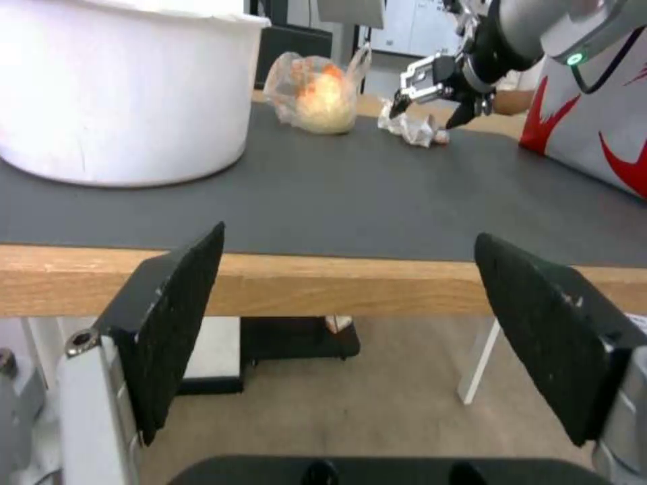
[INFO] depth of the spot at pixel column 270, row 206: 23.7 cm
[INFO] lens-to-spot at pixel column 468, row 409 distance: 120.0 cm
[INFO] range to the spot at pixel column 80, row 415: 6.0 cm
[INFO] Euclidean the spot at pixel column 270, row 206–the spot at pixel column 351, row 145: 18.9 cm
